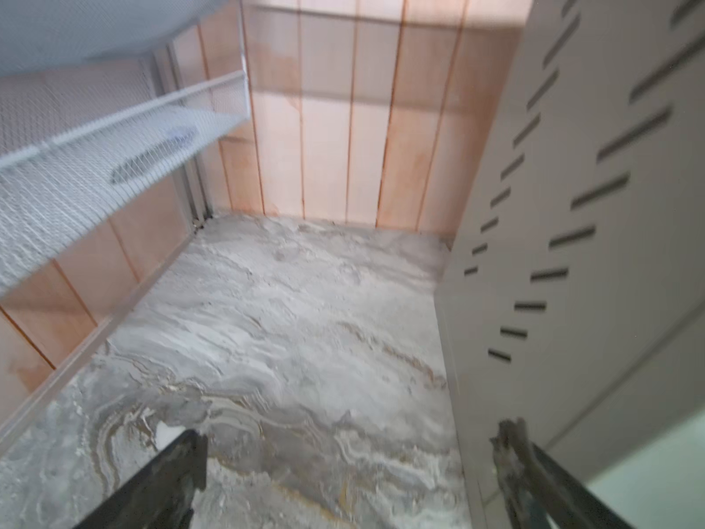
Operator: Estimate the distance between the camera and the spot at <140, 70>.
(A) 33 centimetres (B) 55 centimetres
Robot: (A)
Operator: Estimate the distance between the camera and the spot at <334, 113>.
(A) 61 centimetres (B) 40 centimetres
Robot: (B)
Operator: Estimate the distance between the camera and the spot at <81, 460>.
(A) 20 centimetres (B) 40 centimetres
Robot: (A)
